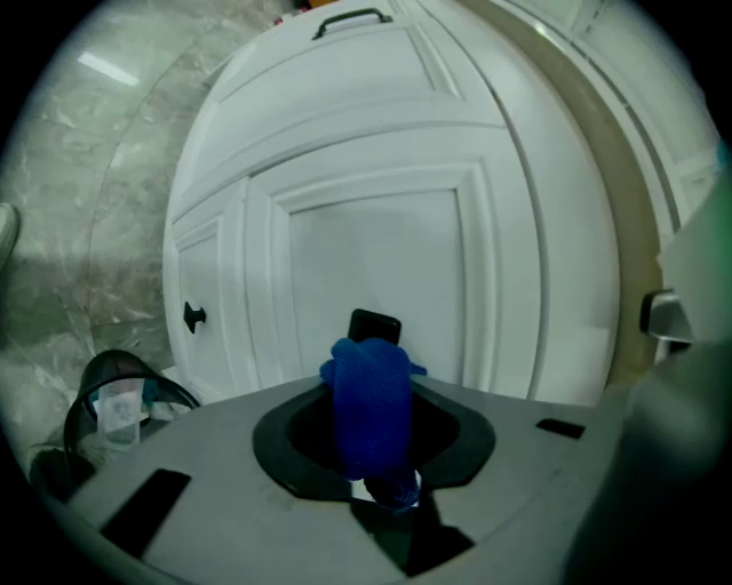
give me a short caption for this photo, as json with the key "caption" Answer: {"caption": "a gripper holding a blue cloth in front of a white cabinet"}
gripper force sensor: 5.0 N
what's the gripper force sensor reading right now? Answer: the gripper force sensor reads 5.0 N.
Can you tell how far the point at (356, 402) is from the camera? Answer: 72 millimetres
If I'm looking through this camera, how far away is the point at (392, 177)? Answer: 100 millimetres
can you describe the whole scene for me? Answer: it's a fisheye view looking at white panelled cabinet fronts with dark hardware, with a gripper holding something blue and cloth-like in the foreground. on the left there's a shiny marbled floor and a dark bin with some clear plastic in it.
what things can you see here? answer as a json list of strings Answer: ["white cabinet", "blue cloth", "gripper", "black cabinet handle", "black cabinet knob", "trash bin", "marbled floor"]
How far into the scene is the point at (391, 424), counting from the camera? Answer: 68 millimetres
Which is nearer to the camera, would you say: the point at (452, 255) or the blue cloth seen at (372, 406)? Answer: the blue cloth seen at (372, 406)
